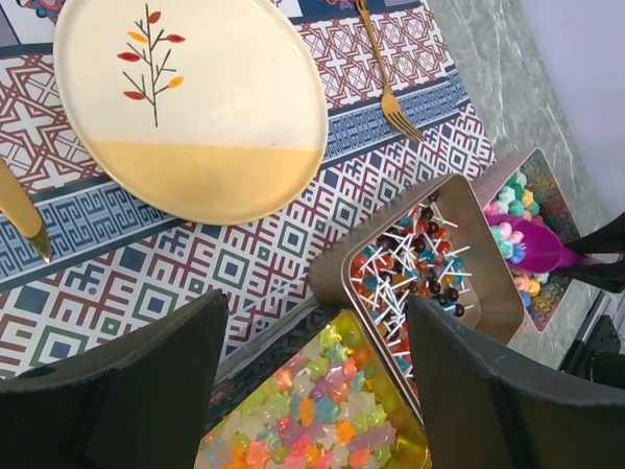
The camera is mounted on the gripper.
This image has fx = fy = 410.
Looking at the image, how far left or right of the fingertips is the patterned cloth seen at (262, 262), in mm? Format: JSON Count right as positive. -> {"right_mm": -53}
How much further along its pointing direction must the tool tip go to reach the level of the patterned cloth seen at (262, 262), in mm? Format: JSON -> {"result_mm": 126}
